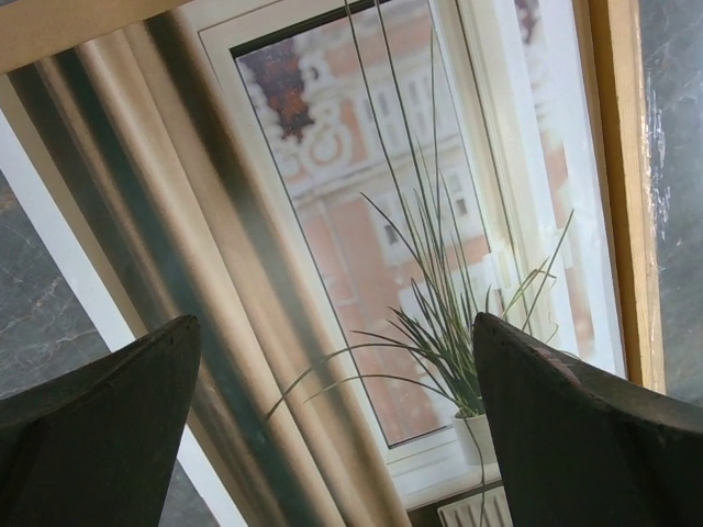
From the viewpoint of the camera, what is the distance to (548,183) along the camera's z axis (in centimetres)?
27.2

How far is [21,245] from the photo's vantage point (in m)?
0.251

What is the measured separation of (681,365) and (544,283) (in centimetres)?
13.2

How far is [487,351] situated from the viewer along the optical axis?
0.440ft

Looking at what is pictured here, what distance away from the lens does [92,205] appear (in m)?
0.246

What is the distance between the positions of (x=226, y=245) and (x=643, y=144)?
0.789ft

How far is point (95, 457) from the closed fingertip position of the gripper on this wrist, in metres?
0.079

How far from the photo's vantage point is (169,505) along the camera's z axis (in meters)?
0.324

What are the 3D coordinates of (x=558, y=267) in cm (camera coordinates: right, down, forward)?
(12.6, 0.2, 29.1)

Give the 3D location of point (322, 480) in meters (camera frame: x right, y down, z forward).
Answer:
(-0.020, 0.151, 0.328)

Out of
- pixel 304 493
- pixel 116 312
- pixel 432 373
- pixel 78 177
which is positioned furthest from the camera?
pixel 304 493

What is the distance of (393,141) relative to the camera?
25.2cm

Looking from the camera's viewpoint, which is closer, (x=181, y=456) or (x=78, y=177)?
(x=78, y=177)

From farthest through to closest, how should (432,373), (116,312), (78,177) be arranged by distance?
(432,373) → (116,312) → (78,177)

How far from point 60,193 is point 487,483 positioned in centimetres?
33.4

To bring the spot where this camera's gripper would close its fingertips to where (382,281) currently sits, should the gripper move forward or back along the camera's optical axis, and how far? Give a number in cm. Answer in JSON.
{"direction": "forward", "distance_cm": 13.0}

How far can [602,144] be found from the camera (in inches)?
10.51

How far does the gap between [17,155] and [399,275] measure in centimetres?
21.0

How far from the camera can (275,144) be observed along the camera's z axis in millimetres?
246

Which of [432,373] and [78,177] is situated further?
[432,373]

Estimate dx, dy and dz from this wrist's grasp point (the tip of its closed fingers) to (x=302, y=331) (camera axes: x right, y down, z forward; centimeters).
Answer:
(-2.4, 2.1, 13.6)

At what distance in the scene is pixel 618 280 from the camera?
11.79 inches

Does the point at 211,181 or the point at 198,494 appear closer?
the point at 211,181

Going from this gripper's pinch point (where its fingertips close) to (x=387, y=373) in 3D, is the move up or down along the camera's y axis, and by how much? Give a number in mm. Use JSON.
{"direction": "down", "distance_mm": 51}

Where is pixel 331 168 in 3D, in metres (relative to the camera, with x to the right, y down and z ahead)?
(-0.011, -0.051, 0.253)

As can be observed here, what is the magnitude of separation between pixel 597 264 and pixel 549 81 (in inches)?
4.51

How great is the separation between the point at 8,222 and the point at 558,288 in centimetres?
31.6
